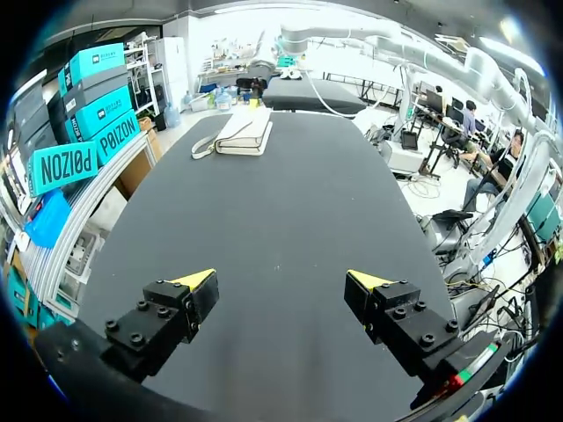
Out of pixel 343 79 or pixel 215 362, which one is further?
pixel 343 79

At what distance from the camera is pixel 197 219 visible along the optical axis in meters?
0.337

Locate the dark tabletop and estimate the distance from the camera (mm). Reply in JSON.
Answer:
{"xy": [290, 221], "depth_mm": 338}

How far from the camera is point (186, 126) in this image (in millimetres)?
2847

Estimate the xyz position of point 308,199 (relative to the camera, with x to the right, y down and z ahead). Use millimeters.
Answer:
(56, -22, 379)

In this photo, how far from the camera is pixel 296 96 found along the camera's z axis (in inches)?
40.81

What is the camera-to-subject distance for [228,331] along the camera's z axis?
0.202m

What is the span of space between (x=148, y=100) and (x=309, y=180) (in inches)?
151.35

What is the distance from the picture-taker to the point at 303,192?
394 millimetres

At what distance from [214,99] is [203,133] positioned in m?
3.497

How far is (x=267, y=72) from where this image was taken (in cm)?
53.2

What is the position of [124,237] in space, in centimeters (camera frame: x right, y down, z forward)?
(-34.1, 6.1, 29.6)

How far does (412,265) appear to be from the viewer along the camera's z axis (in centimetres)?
26.6

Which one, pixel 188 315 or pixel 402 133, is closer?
pixel 188 315

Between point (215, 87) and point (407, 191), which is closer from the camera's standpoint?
point (407, 191)

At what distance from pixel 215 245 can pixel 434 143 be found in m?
2.422

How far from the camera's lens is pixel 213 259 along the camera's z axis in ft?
0.918

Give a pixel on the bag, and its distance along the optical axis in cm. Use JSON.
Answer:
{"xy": [244, 132], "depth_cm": 48.2}

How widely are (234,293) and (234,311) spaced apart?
2.8cm
